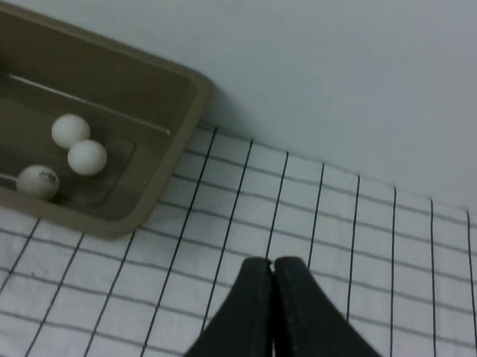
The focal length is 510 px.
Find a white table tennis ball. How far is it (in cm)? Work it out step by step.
Position in the image: (87, 152)
Edges: (70, 166), (104, 149)
Size in pixels = √((104 - 70)² + (166 - 149)²) = 38 px
Physical size ≈ 3.9 cm
Distance from the camera = focal length × physical size / size in pixels = 510 × 3.9 / 38 = 52.3 cm
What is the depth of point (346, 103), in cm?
56.3
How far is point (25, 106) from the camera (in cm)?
60.4
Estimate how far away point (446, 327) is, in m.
0.546
